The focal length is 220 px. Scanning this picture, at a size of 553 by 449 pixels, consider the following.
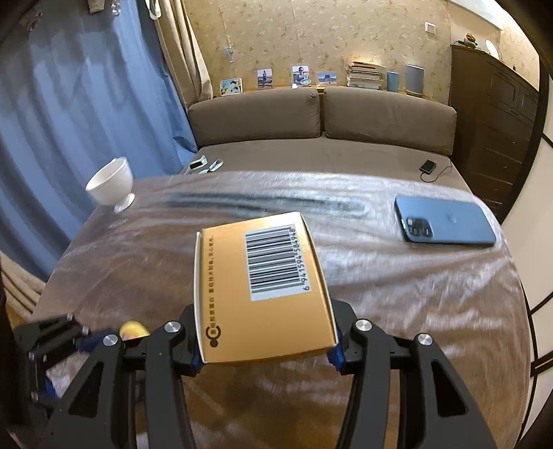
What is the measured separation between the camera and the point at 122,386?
4.0cm

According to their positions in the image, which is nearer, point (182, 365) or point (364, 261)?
point (182, 365)

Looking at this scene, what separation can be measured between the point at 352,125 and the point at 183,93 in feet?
3.669

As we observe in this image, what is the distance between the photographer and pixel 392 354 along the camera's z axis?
0.199ft

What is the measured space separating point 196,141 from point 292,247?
1581 millimetres

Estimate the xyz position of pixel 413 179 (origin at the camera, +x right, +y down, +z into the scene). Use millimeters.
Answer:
(671, -227, 900)

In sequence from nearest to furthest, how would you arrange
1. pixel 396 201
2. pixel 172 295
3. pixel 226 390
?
pixel 226 390 → pixel 172 295 → pixel 396 201

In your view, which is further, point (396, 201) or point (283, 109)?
point (283, 109)

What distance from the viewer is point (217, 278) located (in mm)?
79

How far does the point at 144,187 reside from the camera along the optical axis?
32.2cm

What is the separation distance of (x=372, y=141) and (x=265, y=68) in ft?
2.829

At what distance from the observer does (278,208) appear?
0.233 metres

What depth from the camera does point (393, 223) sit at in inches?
7.74

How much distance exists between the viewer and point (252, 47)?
110.4 centimetres

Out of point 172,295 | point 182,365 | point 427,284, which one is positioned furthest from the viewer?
point 172,295

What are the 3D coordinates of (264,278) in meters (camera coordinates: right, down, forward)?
(-0.004, 0.020, 0.078)

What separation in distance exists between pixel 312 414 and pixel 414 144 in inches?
55.62

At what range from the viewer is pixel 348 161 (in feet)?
3.436

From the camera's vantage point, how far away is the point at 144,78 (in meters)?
0.846

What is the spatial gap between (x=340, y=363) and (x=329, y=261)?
4.79 inches

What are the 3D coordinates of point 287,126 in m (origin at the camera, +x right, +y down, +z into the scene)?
(0.068, -0.605, 1.245)

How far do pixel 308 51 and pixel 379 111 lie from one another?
2.025 feet

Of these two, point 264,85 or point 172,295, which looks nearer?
point 172,295
